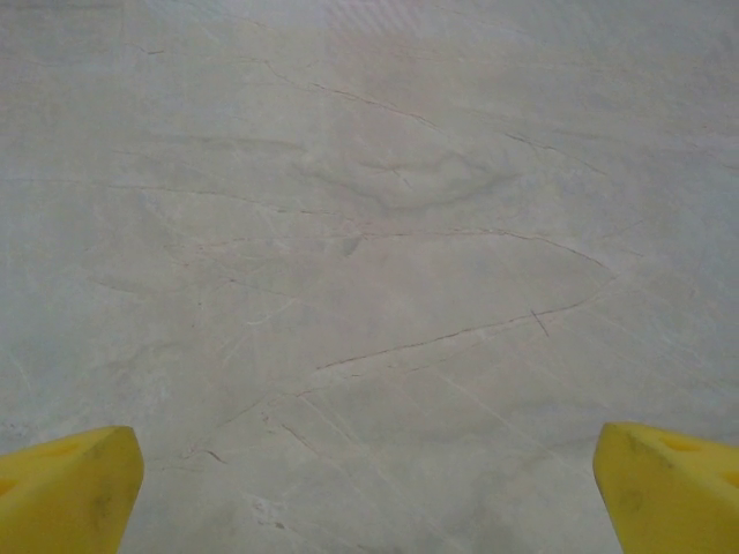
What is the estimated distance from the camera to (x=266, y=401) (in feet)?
0.470

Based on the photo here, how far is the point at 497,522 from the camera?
0.411ft

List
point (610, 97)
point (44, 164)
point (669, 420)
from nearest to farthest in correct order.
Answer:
1. point (669, 420)
2. point (44, 164)
3. point (610, 97)

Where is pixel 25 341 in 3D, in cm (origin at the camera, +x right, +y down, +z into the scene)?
(-11.5, 2.1, 15.3)

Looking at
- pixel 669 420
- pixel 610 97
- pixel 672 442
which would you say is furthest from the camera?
pixel 610 97

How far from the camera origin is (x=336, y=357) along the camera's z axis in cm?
15.2

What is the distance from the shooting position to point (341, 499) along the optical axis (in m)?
0.128

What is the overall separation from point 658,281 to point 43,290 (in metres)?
0.232

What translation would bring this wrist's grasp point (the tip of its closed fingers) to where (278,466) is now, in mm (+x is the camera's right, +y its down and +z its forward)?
(-25, 20, 39)

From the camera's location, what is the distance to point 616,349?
0.157 metres

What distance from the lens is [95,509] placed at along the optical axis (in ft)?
0.260

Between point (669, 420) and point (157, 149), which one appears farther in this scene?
point (157, 149)

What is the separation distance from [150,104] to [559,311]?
215 mm

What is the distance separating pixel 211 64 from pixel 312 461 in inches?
8.65

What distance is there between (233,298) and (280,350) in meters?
0.028

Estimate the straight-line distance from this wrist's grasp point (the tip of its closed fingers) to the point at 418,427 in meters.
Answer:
0.051

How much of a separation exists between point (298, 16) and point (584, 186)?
0.203m

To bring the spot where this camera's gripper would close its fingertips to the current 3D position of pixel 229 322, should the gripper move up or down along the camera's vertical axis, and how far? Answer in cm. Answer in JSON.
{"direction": "up", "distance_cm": 2.0}

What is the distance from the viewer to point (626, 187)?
0.202m

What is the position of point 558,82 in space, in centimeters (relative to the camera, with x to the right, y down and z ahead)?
(10.8, -10.8, 24.8)

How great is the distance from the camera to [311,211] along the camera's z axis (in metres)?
0.189

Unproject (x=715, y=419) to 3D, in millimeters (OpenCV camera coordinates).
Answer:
(112, 45, 143)

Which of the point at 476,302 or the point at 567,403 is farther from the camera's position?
the point at 476,302

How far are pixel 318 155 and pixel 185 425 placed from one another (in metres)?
0.128

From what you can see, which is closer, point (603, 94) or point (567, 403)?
point (567, 403)

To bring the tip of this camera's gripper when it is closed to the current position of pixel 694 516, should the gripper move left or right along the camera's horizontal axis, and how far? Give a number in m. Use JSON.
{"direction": "right", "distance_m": 0.049}

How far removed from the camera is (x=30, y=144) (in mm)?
209
